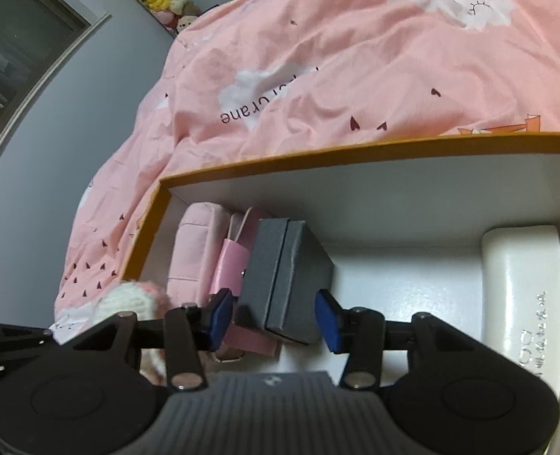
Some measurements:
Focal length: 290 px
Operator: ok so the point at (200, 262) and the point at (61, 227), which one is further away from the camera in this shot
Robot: the point at (61, 227)
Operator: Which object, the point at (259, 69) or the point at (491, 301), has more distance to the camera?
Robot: the point at (259, 69)
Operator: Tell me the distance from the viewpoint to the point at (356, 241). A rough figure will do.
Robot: 22 cm
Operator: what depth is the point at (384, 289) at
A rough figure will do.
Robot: 21 cm
